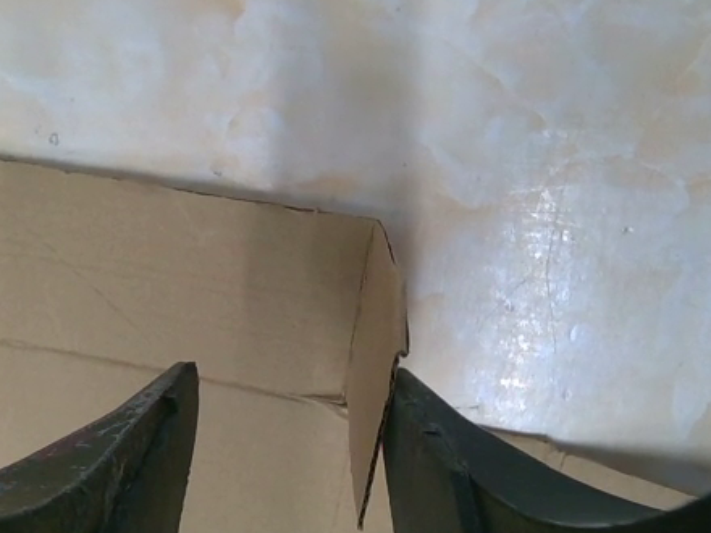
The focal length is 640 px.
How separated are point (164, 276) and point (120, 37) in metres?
0.068

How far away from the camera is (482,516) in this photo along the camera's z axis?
0.236 feet

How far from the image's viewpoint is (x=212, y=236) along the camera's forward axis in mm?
184

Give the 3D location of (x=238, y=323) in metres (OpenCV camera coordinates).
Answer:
(-0.036, 0.018, 0.191)

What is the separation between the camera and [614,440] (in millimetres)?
196

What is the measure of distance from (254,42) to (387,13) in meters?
0.035

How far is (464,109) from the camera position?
173mm

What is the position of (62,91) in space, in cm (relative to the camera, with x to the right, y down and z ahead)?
(-8.3, -5.0, 17.5)

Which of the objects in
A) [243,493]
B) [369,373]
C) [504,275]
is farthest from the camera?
[243,493]

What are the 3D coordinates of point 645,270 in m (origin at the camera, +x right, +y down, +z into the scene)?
(0.080, 0.001, 0.182)

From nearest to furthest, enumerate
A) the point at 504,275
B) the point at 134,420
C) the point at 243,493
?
the point at 134,420, the point at 504,275, the point at 243,493

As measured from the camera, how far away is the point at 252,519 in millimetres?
209

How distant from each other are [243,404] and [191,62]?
0.339 ft

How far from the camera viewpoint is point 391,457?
0.130m

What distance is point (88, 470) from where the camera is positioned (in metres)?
0.078

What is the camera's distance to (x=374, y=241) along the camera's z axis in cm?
18.1

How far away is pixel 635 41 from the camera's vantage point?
0.549 ft

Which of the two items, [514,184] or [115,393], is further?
[115,393]

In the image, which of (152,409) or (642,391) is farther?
(642,391)

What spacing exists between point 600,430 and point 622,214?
66 mm

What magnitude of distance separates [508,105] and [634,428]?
10.3 cm

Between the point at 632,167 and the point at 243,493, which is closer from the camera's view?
the point at 632,167
